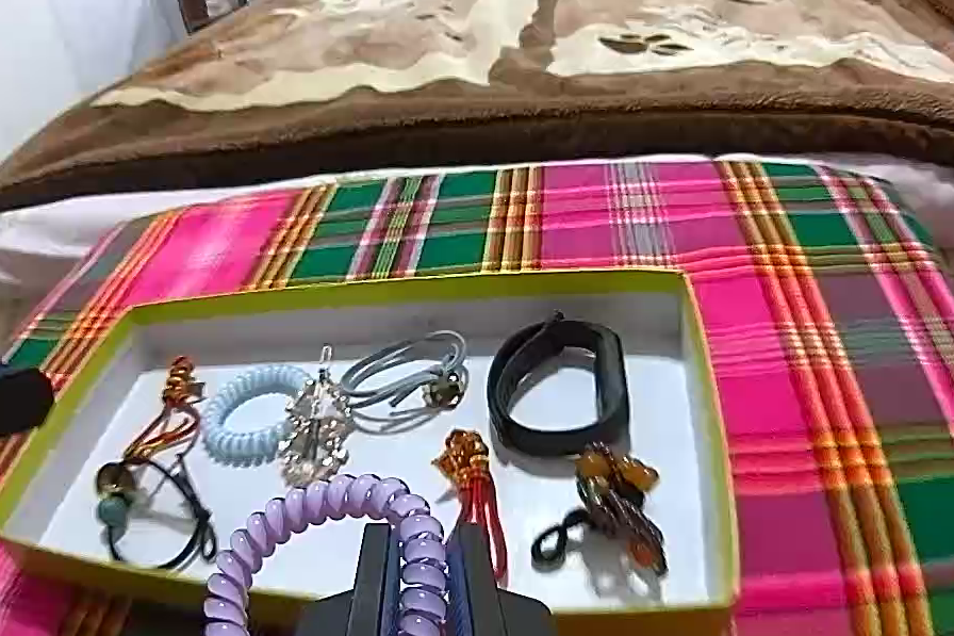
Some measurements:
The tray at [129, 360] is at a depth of 32.5cm.
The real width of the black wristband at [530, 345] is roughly 5.2cm.
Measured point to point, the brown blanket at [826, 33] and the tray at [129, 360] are 106.6cm apart.
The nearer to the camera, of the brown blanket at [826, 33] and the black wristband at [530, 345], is the black wristband.
